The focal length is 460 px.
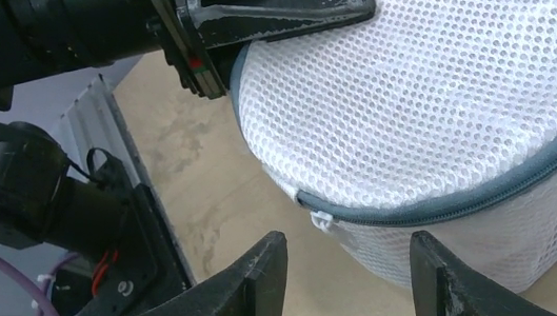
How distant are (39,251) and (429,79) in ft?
1.740

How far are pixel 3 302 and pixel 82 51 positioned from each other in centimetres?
44.9

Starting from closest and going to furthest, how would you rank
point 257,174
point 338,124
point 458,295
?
point 458,295 < point 338,124 < point 257,174

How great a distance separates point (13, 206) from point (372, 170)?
31.8 centimetres

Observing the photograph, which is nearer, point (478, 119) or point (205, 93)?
point (478, 119)

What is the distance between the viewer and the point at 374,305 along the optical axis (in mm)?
273

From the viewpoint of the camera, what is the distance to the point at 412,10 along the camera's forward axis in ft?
0.633

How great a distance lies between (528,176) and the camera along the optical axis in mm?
131

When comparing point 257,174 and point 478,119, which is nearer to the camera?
point 478,119

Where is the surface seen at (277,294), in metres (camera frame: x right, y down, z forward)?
(0.000, 0.038, 0.127)

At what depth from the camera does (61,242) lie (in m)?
0.434

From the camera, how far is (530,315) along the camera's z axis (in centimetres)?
7.3

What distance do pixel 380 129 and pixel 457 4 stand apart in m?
0.063

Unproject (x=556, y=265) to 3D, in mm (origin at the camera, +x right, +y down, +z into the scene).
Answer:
(145, 56, 215)

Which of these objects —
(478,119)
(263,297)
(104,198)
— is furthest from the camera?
(104,198)

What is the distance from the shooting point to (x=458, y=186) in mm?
139

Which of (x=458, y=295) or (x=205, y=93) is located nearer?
(x=458, y=295)

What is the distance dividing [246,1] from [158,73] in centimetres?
41.6

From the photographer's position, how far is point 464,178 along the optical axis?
5.45 inches

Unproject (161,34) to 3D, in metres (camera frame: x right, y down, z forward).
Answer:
(-0.048, -0.052, 0.207)

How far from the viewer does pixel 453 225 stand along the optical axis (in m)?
0.146

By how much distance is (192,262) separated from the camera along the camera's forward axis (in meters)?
0.401

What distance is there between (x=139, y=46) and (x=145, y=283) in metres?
0.235
